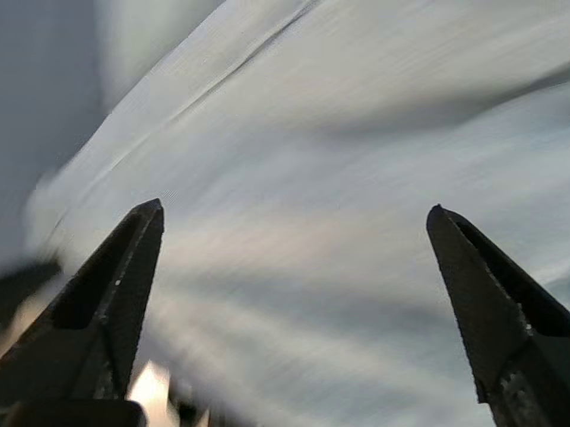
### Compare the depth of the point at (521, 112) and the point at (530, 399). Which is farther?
I think the point at (521, 112).

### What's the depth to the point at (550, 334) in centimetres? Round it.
Roughly 8cm.

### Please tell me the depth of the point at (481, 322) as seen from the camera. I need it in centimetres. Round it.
9cm from the camera.

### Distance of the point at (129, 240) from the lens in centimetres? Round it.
Its depth is about 9cm.

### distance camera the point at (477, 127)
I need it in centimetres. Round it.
Maybe 19cm.

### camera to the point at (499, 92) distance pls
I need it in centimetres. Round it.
Somewhere near 17cm.

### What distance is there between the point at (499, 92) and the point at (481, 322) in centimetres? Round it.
Roughly 13cm.

